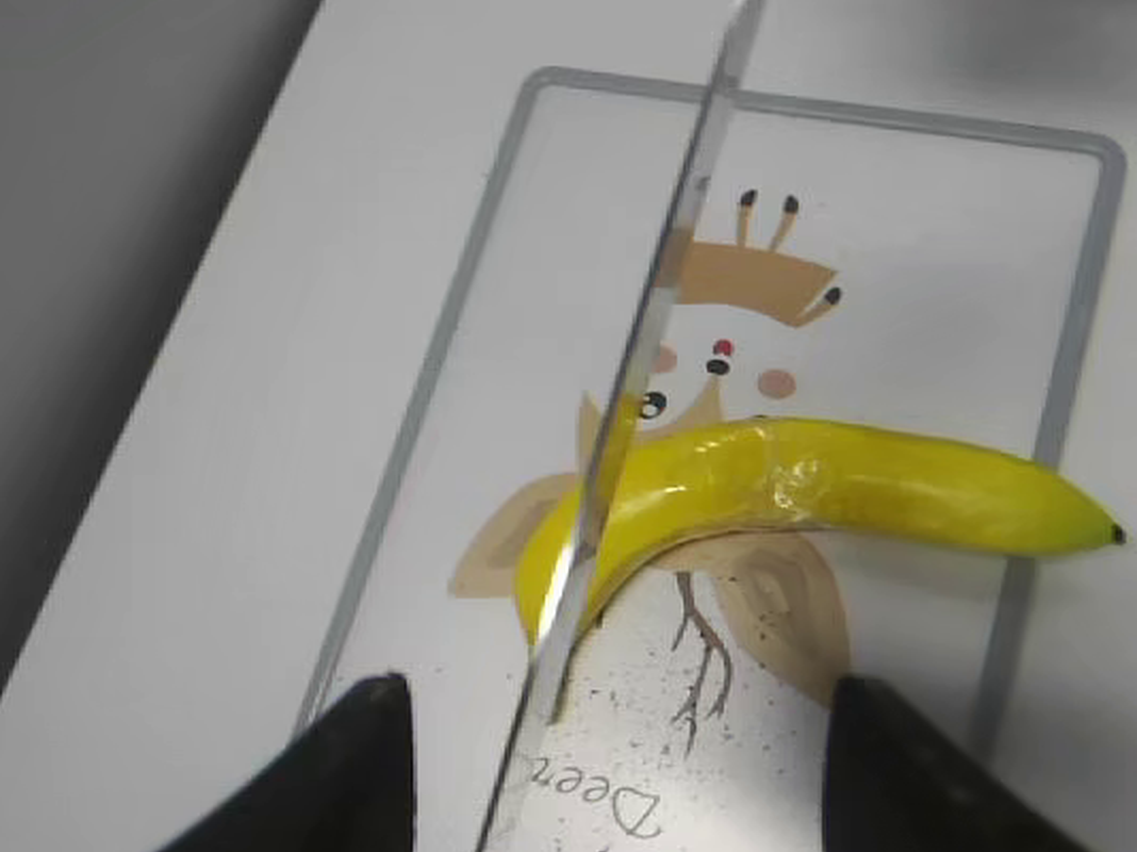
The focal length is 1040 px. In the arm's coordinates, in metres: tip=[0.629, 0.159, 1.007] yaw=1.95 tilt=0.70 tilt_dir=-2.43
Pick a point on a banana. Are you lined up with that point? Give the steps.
Banana: pixel (746, 476)
Going straight down, the gripper lands at: (797, 788)
Error right in the picture ~ -0.007 m
Error up in the picture ~ 0.090 m
Picture right, in the arm's axes = (cos(yaw), sin(yaw)) = (cos(1.95), sin(1.95)) = (-0.370, 0.929)
Picture up, in the arm's axes = (-sin(yaw), cos(yaw)) = (-0.929, -0.370)
Move = error right * picture right + error up * picture up = -0.007 * (-0.370, 0.929) + 0.090 * (-0.929, -0.370) = (-0.081, -0.040) m
New position = tip + move = (0.629, 0.159) + (-0.081, -0.040) = (0.548, 0.119) m
Length of the move = sqrt((-0.081)**2 + (-0.040)**2) = 0.090 m
Lined up (within 0.02 m)? 0.090 >= 0.02, so no
